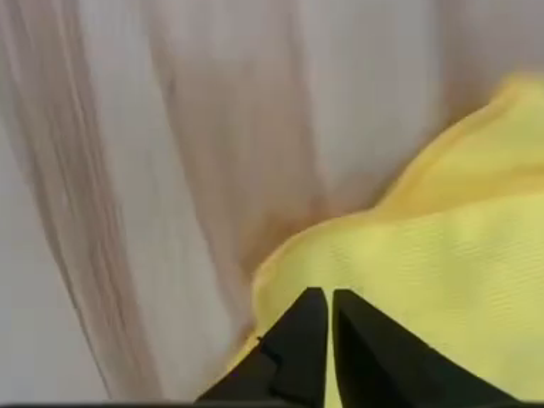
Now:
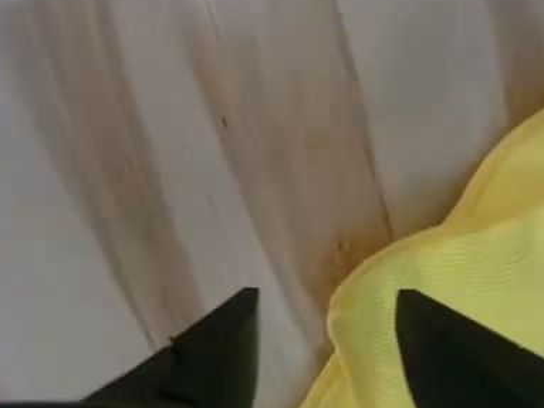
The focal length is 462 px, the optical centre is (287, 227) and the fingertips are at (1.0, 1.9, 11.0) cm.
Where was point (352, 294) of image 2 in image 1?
[280, 267]
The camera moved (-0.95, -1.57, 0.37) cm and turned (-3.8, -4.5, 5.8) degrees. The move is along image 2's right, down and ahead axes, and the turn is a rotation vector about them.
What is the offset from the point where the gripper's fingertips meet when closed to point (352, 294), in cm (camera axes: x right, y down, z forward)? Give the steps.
In image 1: (280, 267)
Lens distortion: small
Corrected for the turn = (280, 267) rotated by (3.8, 4.5, -5.8) degrees = (319, 235)
Parallax in y = 235 − 294 = -59 px
Pixels from centre = 235 − 227 = 8 px
Depth = (focal length × move down − pixels from centre × move ahead) ÷ parallax = (462 × (-1.57) − 8 × 0.37) ÷ (-59) = (-725.34 − 2.96) ÷ (-59) = -728.3 ÷ (-59) = 12.3 cm
Right of the camera = (x − centre x) × depth ÷ focal length = (352 − 287) × 12.3 ÷ 462 = 1.7 cm
Down from the camera = (y − centre y) × depth ÷ focal length = (294 − 227) × 12.3 ÷ 462 = 1.8 cm
From the fingertips = (right, down, depth) − fingertips = (1.7, 1.8, 12.3) − (1.0, 1.9, 11.0) = (0.7, -0.1, 1.3) cm
Is that point where the fingertips would close? maybe
